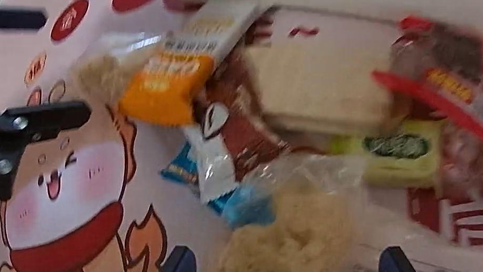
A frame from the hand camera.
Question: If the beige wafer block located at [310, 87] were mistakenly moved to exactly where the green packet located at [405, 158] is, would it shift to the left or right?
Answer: right

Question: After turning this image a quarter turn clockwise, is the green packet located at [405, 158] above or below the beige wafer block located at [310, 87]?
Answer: below

